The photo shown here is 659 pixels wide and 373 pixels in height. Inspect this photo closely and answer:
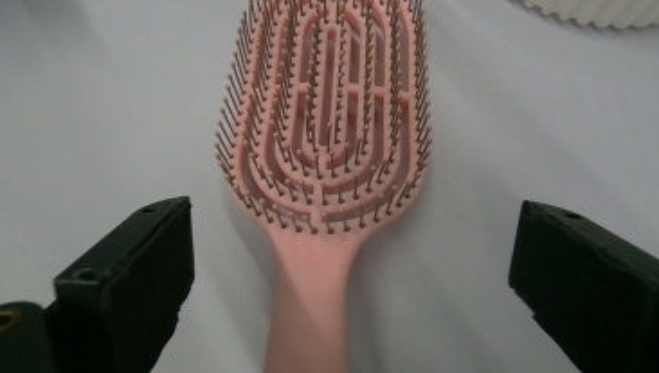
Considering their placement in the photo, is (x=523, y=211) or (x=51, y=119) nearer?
(x=523, y=211)

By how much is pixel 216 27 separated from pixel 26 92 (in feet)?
0.29

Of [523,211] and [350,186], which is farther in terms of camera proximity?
[350,186]

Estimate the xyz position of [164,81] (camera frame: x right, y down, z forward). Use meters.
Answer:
(-0.070, -0.044, 0.163)

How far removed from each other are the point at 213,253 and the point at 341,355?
58 millimetres

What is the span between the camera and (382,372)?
0.12 metres

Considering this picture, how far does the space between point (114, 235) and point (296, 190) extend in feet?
0.21

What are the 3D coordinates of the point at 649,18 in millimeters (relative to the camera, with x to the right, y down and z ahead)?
(125, -66, 158)

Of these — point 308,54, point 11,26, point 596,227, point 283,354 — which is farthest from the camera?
point 11,26

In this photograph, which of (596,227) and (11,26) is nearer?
(596,227)

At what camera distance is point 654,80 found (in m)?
0.16

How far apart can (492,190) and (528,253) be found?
0.06m

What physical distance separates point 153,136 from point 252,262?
2.63 inches

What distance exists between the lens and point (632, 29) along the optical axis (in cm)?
16.6

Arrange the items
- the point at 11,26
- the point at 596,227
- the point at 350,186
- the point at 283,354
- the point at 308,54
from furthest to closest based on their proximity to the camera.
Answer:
the point at 11,26
the point at 308,54
the point at 350,186
the point at 283,354
the point at 596,227

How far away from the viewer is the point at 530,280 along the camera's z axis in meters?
0.09

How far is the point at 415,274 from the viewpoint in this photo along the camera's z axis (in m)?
0.13

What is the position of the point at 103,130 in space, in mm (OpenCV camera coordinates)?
(-93, -23, 156)

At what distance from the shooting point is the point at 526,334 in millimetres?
124

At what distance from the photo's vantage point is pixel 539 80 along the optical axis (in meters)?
0.16

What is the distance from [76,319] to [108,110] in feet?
0.41

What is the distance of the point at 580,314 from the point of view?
0.07 meters

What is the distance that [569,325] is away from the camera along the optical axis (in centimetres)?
7.6
